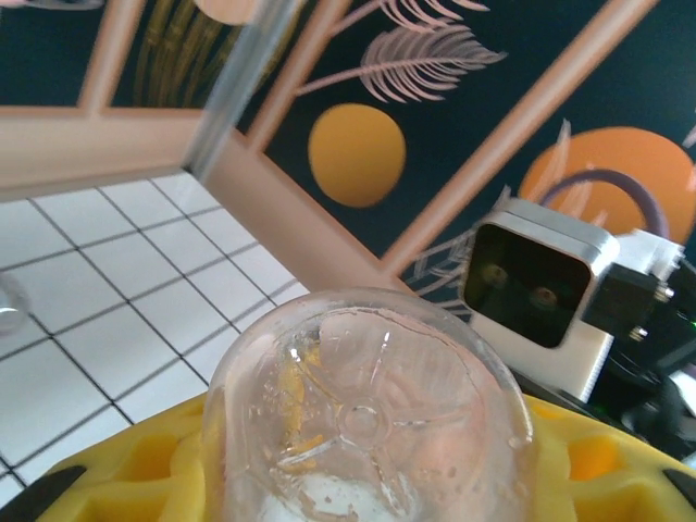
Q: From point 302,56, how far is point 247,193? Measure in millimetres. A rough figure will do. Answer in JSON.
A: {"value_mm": 278}
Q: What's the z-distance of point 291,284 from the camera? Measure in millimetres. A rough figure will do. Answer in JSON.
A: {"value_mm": 776}
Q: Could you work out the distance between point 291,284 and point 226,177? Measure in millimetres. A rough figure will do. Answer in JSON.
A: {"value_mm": 272}
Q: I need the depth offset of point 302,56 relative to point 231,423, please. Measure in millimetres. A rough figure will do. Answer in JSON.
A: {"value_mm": 663}
